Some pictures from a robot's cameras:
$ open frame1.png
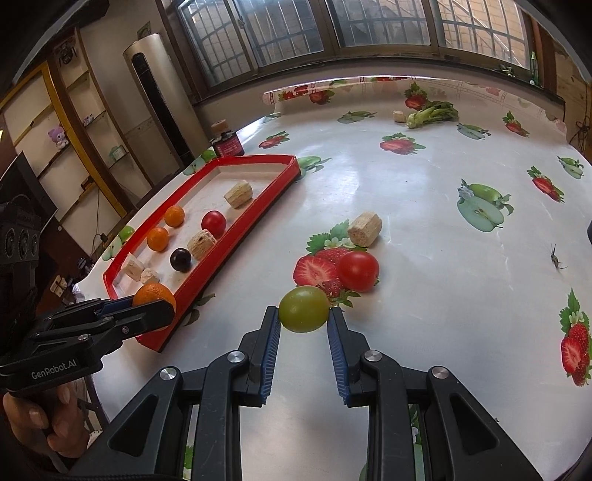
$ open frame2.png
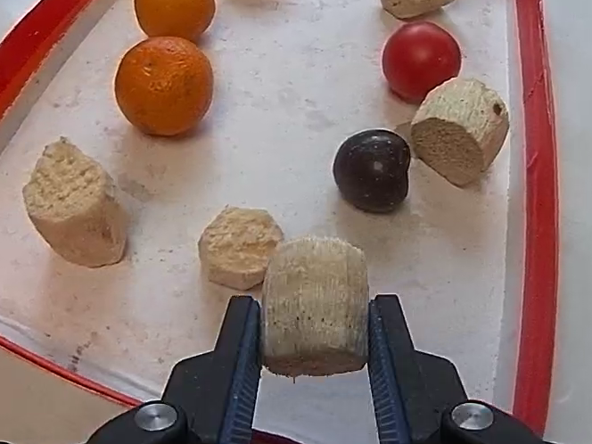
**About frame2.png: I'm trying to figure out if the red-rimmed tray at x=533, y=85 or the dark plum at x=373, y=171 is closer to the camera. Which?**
The dark plum

